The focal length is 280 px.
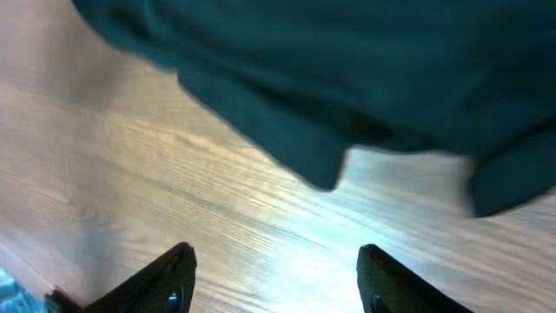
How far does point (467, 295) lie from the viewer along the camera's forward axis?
225 millimetres

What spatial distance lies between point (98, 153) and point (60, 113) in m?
0.105

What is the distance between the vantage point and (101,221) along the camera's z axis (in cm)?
43.7

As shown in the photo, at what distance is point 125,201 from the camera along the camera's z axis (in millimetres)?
401

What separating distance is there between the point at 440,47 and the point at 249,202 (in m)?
0.221

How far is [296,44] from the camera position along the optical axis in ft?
0.838

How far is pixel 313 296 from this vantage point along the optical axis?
0.946 feet

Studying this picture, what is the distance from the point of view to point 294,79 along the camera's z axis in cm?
26.2

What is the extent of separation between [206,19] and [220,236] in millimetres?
239

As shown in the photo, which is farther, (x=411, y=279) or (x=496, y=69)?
(x=496, y=69)

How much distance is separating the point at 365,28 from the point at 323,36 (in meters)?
0.035

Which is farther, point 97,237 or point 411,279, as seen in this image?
point 97,237

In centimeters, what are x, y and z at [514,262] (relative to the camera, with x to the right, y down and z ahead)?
(17.8, 7.9, 20.7)

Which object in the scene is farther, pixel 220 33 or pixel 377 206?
pixel 220 33

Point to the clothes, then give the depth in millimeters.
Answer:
(348, 70), 238 millimeters

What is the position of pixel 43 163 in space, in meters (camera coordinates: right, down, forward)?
(-0.408, 0.014, 0.489)

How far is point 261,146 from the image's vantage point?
28.8 centimetres

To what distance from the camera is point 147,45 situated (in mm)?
334
